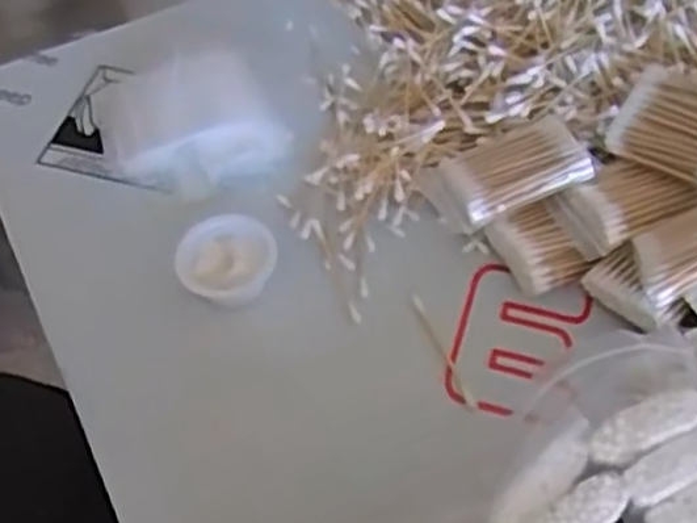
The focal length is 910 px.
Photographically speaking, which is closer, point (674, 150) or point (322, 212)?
point (674, 150)

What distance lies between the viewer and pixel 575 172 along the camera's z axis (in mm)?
492

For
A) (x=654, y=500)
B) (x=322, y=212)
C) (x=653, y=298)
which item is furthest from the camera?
(x=322, y=212)

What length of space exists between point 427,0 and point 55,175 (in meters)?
0.275

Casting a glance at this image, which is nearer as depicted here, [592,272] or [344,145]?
[592,272]

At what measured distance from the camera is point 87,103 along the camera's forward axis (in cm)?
60.6

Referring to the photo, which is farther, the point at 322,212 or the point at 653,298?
the point at 322,212

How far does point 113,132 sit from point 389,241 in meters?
0.200

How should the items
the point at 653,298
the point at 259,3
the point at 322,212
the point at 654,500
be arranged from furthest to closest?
the point at 259,3
the point at 322,212
the point at 653,298
the point at 654,500

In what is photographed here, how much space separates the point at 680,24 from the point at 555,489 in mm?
307

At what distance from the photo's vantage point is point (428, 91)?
1.882 feet

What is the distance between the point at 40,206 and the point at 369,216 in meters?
0.207

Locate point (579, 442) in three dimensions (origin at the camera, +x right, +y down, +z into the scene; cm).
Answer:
(9.8, 7.6, 38.1)

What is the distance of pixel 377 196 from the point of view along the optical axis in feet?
1.758

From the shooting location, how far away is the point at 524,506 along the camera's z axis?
14.53 inches

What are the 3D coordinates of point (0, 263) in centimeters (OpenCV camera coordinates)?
(-38.4, 0.2, 102.6)

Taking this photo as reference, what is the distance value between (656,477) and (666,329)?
4.14 inches

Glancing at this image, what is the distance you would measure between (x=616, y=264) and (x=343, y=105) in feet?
0.681

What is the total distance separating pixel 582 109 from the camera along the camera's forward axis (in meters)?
0.540

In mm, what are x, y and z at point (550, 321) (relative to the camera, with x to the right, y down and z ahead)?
(113, 33, 505)

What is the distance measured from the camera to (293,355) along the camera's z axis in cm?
51.0

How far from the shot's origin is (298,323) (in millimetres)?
512

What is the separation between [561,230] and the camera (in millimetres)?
508
